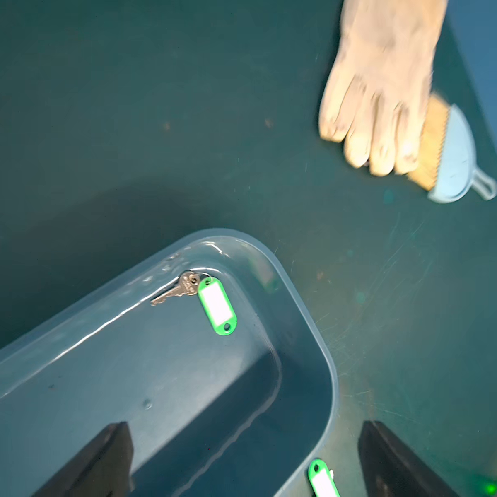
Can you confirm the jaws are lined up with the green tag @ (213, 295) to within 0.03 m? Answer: nope
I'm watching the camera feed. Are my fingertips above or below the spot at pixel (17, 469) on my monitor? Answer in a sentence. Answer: In the photo, the fingertips are above the spot at pixel (17, 469).
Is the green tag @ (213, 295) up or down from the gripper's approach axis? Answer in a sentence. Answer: For pointing at the green tag @ (213, 295), the required vertical shift in gripper coordinates is down.
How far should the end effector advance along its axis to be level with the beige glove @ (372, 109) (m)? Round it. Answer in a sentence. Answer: Along the gripper's pointing direction, the beige glove @ (372, 109) lies ahead of the fingertips by 0.27 m.
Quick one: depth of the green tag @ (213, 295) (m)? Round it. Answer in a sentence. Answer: The image puts the green tag @ (213, 295) at a depth of 0.23 m.
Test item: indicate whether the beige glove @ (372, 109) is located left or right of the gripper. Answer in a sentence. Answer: With the gripper as reference, the beige glove @ (372, 109) sits to the right.
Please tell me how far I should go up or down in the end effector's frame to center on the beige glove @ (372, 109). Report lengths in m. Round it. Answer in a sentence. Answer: In the wrist camera image, the vertical offset of the beige glove @ (372, 109) from the gripper's pointing line is 0.09 m up.
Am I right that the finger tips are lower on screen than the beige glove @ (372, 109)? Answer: Yep.
